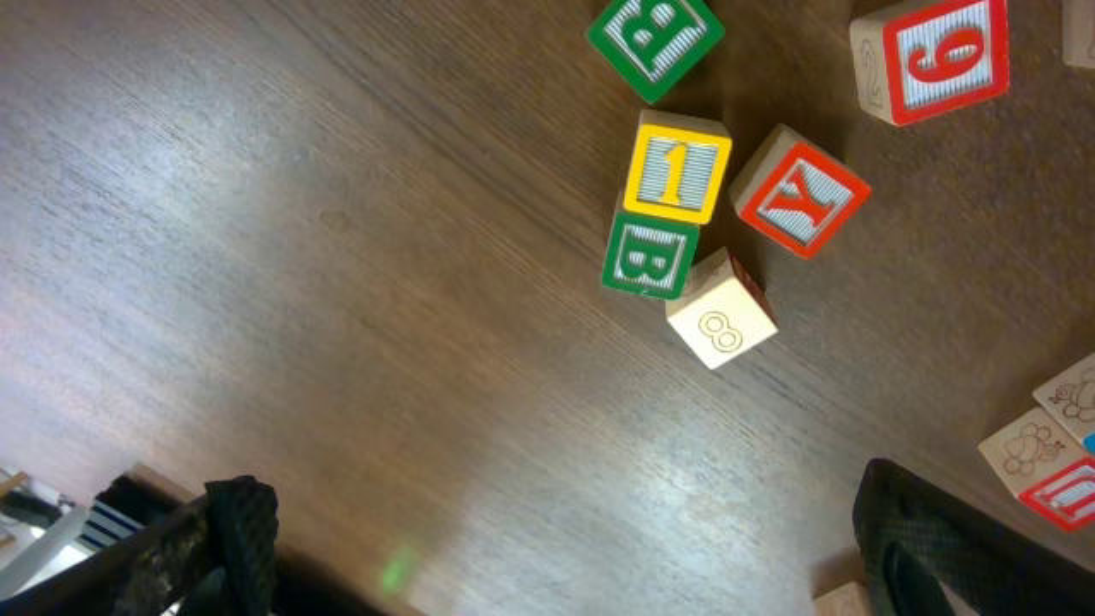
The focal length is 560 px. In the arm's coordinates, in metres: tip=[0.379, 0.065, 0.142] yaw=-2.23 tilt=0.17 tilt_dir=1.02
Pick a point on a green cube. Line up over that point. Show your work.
Green cube: pixel (652, 242)
Going straight down, the gripper lands at: (601, 250)
Offset right in the picture: about 0.019 m
Offset up in the picture: about 0.005 m
Picture right, in the arm's axes = (cos(yaw), sin(yaw)) = (cos(-2.23), sin(-2.23)) = (-0.612, -0.790)
Picture up, in the arm's axes = (-sin(yaw), cos(yaw)) = (0.790, -0.612)
Move = offset right * picture right + offset up * picture up = 0.019 * (-0.612, -0.790) + 0.005 * (0.790, -0.612) = (-0.008, -0.018) m
Goal = tip + move = (0.379, 0.065) + (-0.008, -0.018) = (0.371, 0.047) m
Length of the move = sqrt((-0.008)^2 + (-0.018)^2) = 0.01970 m
Lined up to begin with (within 0.02 m)? 0.01970 < 0.02, so yes
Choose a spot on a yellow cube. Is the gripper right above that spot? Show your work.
Yellow cube: pixel (681, 144)
Going straight down, the gripper lands at: (601, 250)
Offset right in the picture: about 0.024 m
Offset up in the picture: about 0.040 m
Picture right, in the arm's axes = (cos(yaw), sin(yaw)) = (cos(-2.23), sin(-2.23)) = (-0.612, -0.790)
Picture up, in the arm's axes = (-sin(yaw), cos(yaw)) = (0.790, -0.612)
Move = offset right * picture right + offset up * picture up = 0.024 * (-0.612, -0.790) + 0.040 * (0.790, -0.612) = (0.017, -0.043) m
Goal = tip + move = (0.379, 0.065) + (0.017, -0.043) = (0.396, 0.022) m
Length of the move = sqrt(0.017^2 + (-0.043)^2) = 0.046 m
Lined up (within 0.02 m)? 0.046 >= 0.02, so no
